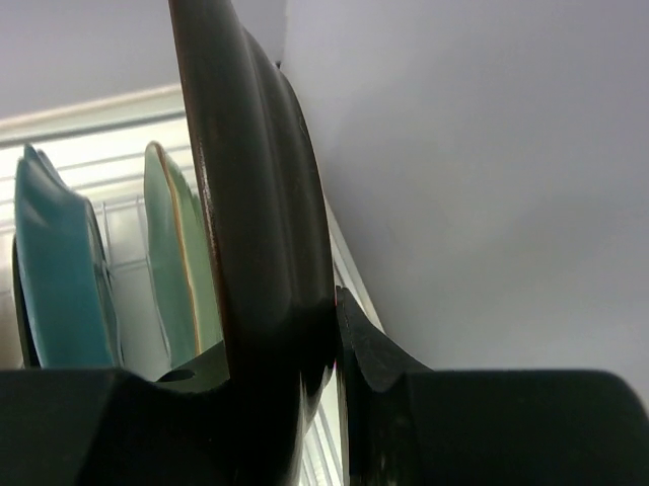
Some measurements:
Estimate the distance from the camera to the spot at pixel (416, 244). 31.0 cm
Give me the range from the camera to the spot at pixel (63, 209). 22.1 cm
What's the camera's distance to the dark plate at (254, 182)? 8.3 cm
